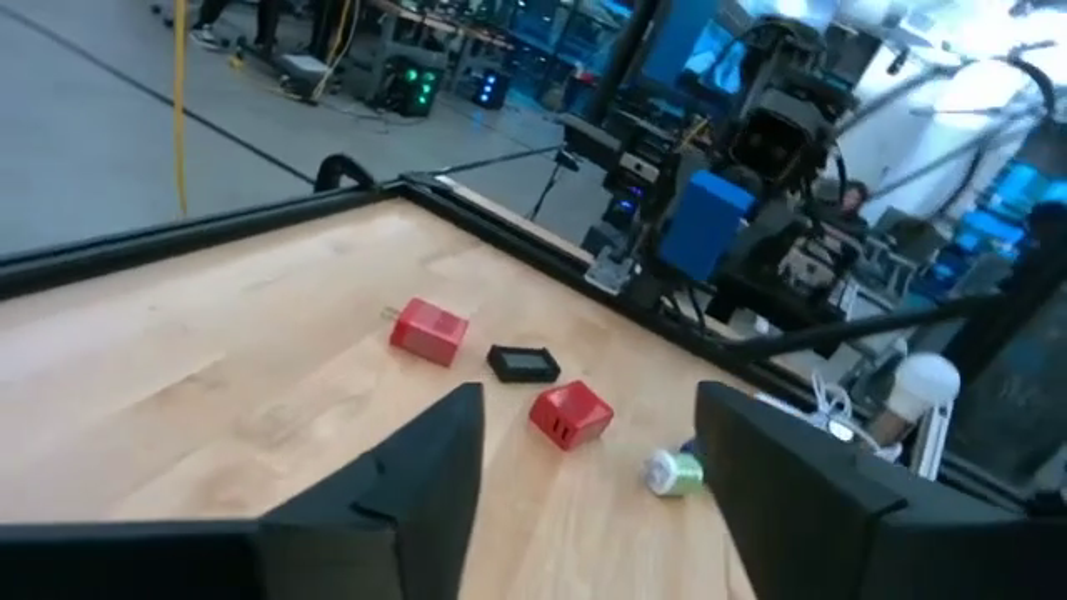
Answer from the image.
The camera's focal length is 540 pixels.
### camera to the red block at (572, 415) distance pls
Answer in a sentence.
That's 431 millimetres.

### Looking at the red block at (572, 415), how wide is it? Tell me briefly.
Looks like 57 millimetres.

